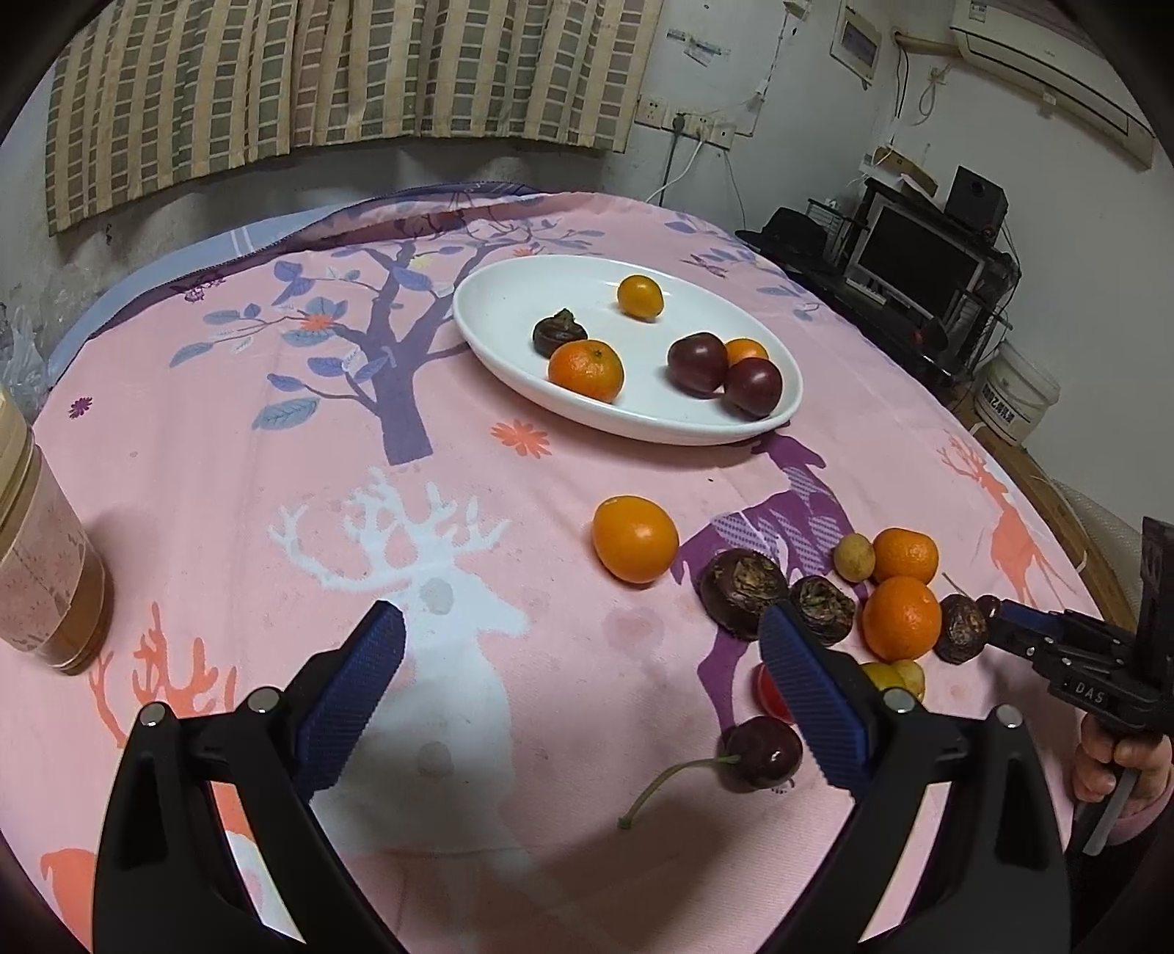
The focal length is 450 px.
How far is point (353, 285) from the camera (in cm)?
33.7
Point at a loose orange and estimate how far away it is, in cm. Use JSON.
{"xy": [635, 537], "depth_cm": 17.8}
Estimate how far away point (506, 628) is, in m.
0.167
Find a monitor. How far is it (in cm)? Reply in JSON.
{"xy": [917, 257], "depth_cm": 104.4}
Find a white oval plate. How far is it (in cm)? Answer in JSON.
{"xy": [513, 346], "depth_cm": 29.7}
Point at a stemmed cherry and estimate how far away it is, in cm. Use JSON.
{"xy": [763, 755], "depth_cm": 12.3}
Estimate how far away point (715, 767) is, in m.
0.139
